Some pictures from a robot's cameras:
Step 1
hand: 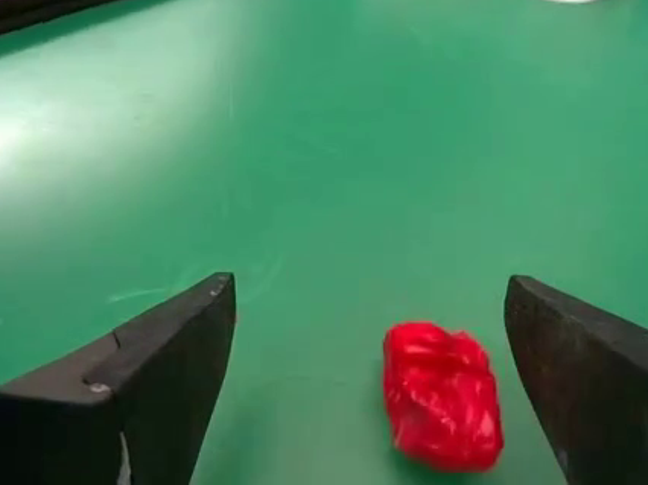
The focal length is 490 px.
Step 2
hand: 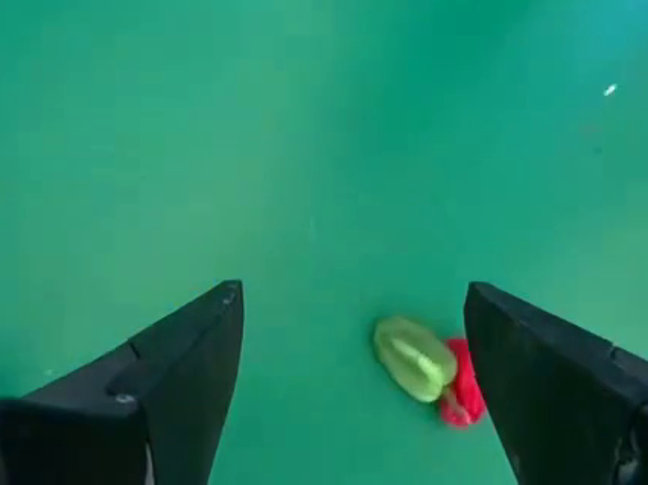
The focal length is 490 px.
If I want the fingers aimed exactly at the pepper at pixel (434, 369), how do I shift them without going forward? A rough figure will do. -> 43 millimetres to the right, 83 millimetres down
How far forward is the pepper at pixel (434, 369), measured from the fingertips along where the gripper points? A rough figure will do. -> 87 millimetres
